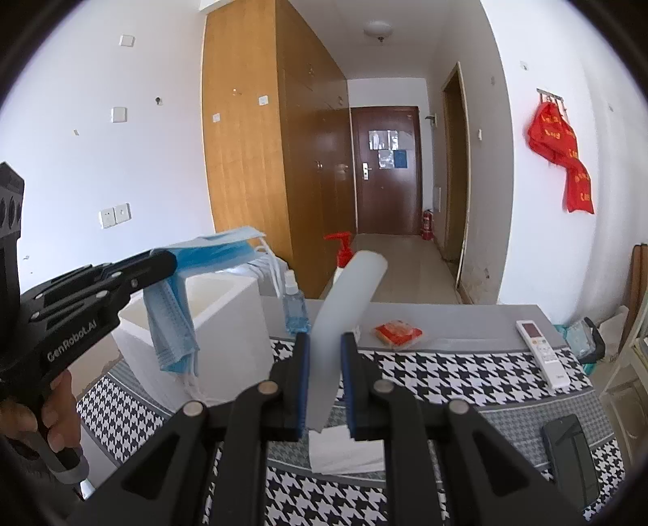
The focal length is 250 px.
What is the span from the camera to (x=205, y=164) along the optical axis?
1426 millimetres

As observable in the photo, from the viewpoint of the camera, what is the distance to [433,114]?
8.505 feet

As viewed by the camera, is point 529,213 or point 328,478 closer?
point 328,478

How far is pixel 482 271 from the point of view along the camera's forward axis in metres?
1.45

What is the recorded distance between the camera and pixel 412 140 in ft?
10.17

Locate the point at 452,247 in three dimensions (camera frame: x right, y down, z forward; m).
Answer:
(1.468, -0.315, 2.560)

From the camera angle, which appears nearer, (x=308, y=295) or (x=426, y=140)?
(x=308, y=295)

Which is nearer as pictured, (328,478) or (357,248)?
(328,478)

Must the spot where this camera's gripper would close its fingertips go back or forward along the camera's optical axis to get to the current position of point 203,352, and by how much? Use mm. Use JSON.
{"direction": "forward", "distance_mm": 105}

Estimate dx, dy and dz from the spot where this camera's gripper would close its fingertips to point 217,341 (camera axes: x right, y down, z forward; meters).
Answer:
(-0.123, 0.039, 0.129)

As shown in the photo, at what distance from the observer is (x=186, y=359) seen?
0.529ft

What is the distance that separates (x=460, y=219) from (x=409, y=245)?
3.107 ft

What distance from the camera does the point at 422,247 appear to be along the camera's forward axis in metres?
3.16

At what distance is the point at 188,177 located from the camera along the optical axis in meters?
1.30

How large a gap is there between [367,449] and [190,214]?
155.7cm

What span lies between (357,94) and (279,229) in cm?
298.3

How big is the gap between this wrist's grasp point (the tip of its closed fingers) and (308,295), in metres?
1.73

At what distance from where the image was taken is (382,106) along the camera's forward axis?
299.1 cm

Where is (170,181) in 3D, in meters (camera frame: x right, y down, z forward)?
(-0.896, -0.546, 1.165)

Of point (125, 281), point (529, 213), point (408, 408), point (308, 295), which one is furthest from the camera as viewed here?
point (308, 295)

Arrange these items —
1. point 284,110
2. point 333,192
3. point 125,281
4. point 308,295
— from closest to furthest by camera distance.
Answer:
point 125,281 → point 284,110 → point 308,295 → point 333,192

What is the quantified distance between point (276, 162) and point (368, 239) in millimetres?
2467

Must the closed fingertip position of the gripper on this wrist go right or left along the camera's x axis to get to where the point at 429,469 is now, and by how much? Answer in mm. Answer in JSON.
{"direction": "right", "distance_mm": 25}

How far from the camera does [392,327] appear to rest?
1.409 ft

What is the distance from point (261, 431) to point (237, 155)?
1604 mm

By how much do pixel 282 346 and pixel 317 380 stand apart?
13.57 inches

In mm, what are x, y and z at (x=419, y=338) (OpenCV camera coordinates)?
(168, 112, 406)
